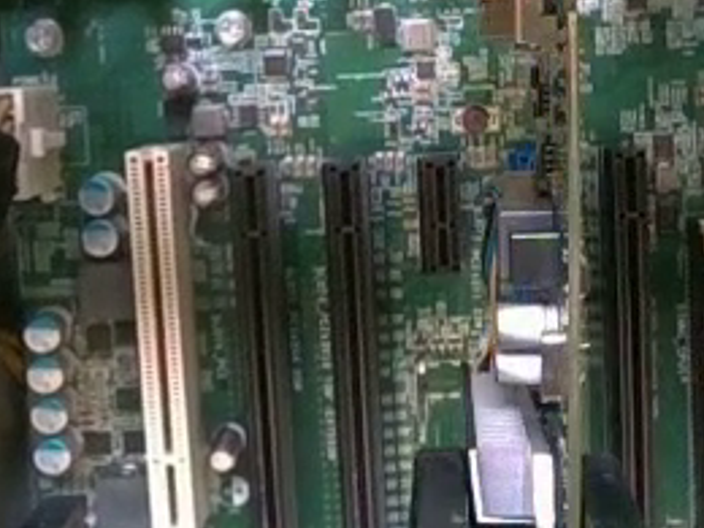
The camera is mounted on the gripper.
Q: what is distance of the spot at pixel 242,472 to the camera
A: approximately 25.1 cm
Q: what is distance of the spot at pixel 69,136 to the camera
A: approximately 24.0 cm
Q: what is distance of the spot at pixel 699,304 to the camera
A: approximately 23.8 cm
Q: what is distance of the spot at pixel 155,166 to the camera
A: approximately 22.7 cm
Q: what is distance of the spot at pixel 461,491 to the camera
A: approximately 13.3 cm
